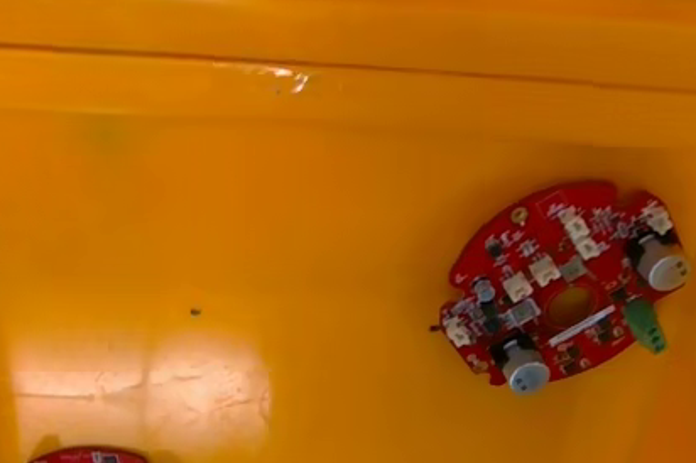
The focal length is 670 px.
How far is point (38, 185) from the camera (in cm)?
23.5
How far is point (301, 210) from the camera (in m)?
0.241
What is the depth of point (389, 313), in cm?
26.1
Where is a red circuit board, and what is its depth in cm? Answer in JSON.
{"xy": [519, 247], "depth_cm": 23.5}
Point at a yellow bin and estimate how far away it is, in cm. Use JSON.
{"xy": [223, 97], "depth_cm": 16.0}
